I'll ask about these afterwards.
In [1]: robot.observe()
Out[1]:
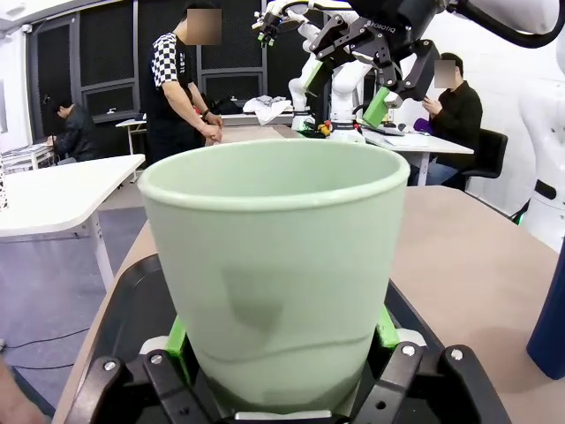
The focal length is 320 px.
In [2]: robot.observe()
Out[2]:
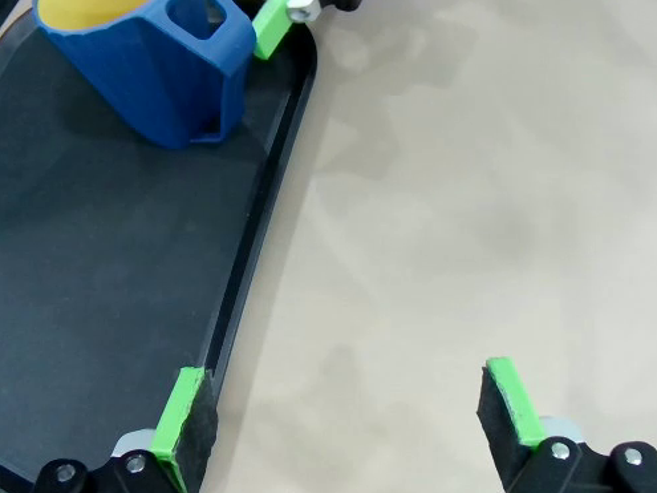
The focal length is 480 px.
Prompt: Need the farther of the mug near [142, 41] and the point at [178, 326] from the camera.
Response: point at [178, 326]

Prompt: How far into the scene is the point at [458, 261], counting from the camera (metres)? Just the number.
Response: 0.26

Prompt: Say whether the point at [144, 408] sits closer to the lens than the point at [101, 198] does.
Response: yes

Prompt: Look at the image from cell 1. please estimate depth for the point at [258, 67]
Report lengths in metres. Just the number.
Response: 4.03

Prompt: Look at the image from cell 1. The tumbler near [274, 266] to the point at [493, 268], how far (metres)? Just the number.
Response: 0.37

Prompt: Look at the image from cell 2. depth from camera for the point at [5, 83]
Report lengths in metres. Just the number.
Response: 0.30

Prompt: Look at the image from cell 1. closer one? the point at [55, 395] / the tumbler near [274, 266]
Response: tumbler near [274, 266]

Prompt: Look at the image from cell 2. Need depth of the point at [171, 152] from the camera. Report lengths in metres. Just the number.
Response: 0.27

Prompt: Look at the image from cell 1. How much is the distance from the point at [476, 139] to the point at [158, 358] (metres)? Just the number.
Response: 2.63

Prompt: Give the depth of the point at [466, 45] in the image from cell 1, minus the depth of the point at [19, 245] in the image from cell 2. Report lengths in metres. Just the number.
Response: 2.49

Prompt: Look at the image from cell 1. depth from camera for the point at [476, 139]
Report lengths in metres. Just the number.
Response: 2.11

